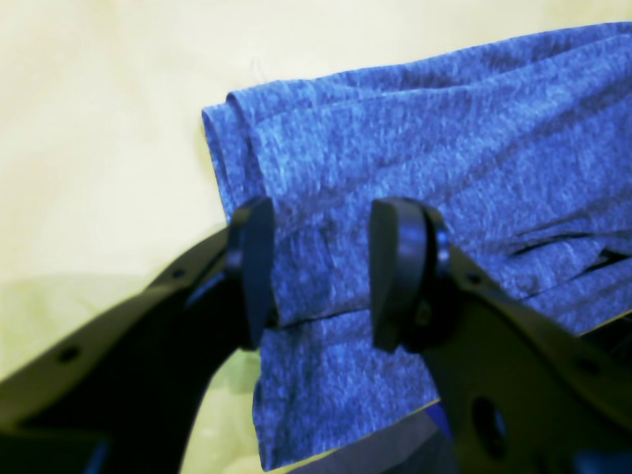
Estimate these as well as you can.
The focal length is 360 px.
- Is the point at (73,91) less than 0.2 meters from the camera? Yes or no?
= Yes.
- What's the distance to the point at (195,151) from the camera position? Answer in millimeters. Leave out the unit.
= 140
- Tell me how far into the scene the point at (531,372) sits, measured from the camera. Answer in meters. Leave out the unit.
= 0.060
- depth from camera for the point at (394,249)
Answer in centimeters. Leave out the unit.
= 8.7
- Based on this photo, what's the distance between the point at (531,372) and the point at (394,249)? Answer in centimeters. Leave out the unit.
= 3.9
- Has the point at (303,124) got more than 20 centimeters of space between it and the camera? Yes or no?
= No.
